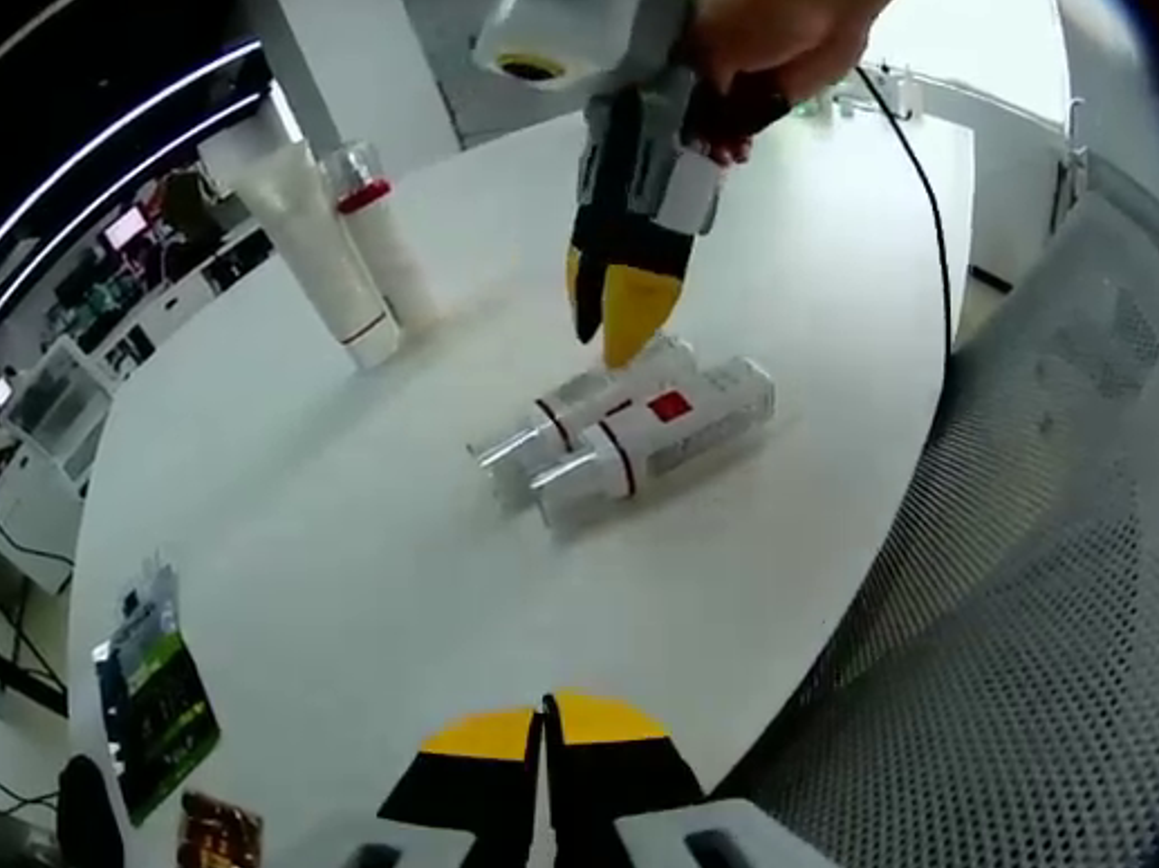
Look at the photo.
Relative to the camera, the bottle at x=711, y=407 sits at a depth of 7.5 inches.
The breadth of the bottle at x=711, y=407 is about 1.2 inches.
